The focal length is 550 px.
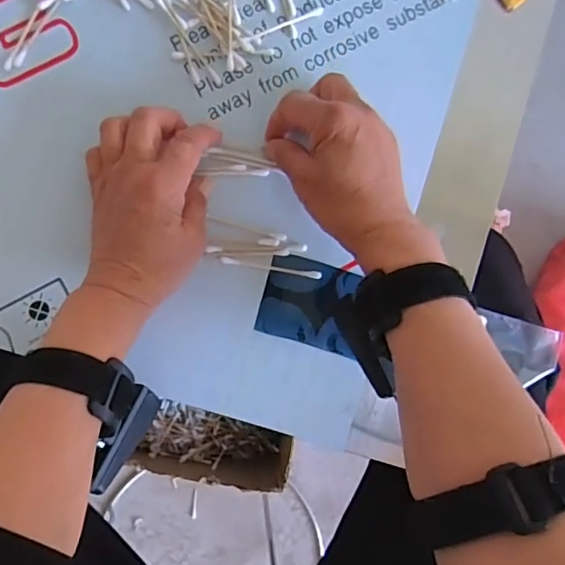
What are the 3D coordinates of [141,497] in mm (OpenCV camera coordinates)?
(-215, 326, 825)

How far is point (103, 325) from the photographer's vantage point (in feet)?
1.029

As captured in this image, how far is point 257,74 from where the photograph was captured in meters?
0.395

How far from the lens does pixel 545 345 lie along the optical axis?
41.0cm

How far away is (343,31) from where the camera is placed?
0.403 meters

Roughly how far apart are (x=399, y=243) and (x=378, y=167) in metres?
0.053

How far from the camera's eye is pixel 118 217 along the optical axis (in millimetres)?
333

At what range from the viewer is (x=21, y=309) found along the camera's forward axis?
377 mm

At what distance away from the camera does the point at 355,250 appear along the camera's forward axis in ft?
1.073

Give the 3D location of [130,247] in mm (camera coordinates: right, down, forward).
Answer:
(-92, -21, 326)

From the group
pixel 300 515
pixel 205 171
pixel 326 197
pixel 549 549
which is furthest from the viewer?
pixel 300 515

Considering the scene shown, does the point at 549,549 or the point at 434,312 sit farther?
the point at 434,312

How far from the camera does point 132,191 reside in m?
0.327

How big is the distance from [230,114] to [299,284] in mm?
133

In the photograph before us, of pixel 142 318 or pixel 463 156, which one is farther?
pixel 463 156

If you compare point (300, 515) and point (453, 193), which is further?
point (300, 515)

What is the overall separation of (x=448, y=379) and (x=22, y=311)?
28.5cm

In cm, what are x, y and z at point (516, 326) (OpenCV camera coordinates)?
(17.1, 3.2, 40.9)

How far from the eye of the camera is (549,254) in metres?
0.899

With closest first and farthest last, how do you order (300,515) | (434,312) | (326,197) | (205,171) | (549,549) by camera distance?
(549,549) < (434,312) < (326,197) < (205,171) < (300,515)

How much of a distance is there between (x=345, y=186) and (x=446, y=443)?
0.150 meters

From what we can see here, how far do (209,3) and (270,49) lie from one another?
5.3 cm

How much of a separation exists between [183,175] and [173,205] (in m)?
0.022
